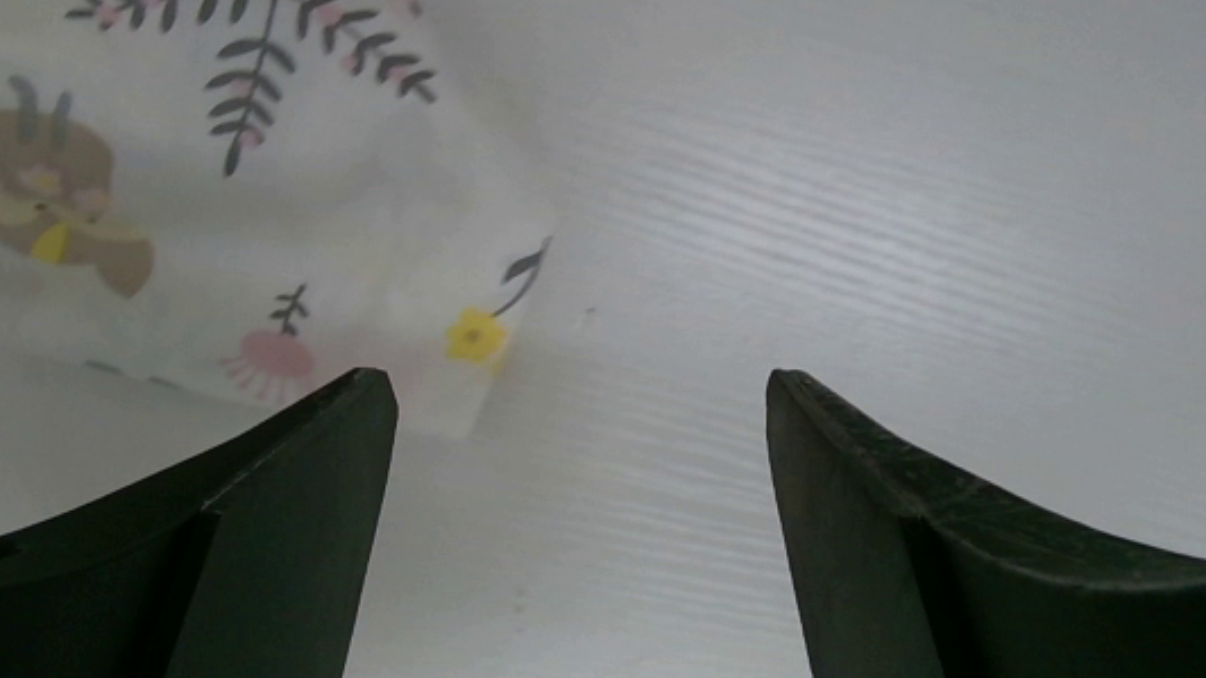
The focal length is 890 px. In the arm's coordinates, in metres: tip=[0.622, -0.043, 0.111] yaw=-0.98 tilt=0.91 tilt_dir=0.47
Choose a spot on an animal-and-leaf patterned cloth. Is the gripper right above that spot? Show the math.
Animal-and-leaf patterned cloth: pixel (187, 153)
Spot straight below the gripper: (539, 355)
Error right in the picture ~ -0.080 m
Error up in the picture ~ 0.048 m
Picture right, in the arm's axes = (cos(yaw), sin(yaw)) = (cos(-0.98), sin(-0.98)) = (0.557, -0.830)
Picture up, in the arm's axes = (-sin(yaw), cos(yaw)) = (0.830, 0.557)
Move = error right * picture right + error up * picture up = -0.080 * (0.557, -0.830) + 0.048 * (0.830, 0.557) = (-0.005, 0.093) m
New position = tip + move = (0.622, -0.043) + (-0.005, 0.093) = (0.617, 0.050) m
Distance to move = sqrt((-0.005)**2 + 0.093**2) = 0.093 m
Lined up (within 0.02 m)? 0.093 >= 0.02, so no
